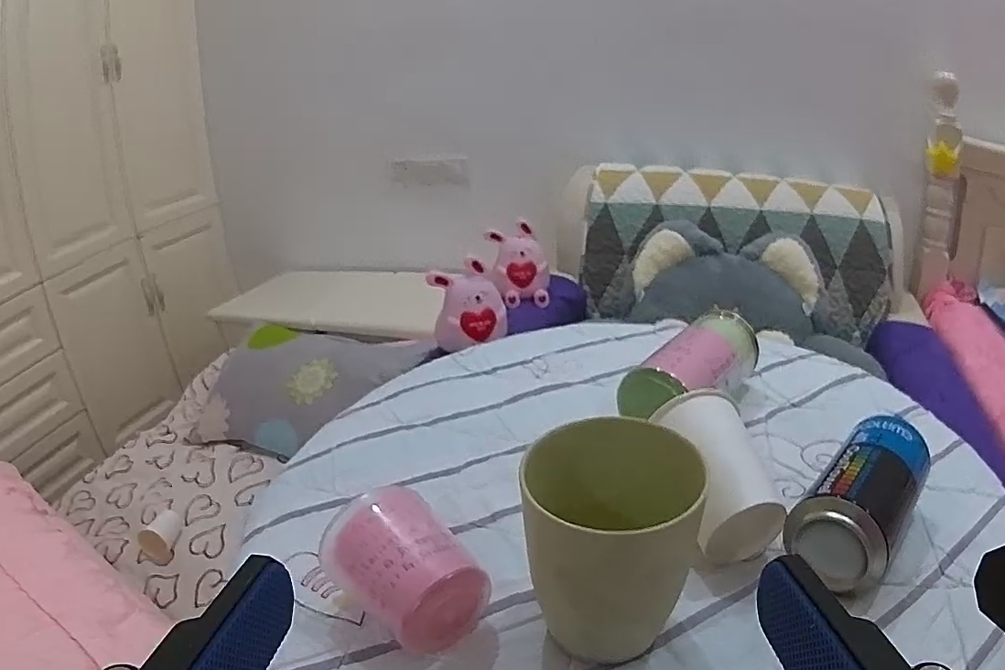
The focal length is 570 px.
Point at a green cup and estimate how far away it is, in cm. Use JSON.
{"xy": [612, 491], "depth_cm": 25.8}
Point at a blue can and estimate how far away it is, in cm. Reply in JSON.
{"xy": [846, 528], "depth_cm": 24.0}
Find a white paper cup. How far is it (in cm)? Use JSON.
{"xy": [744, 515], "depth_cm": 27.1}
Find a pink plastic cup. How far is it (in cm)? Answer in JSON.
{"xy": [383, 548], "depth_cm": 24.9}
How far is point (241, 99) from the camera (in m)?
1.502
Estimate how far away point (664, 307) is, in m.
0.985
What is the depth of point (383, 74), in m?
1.307
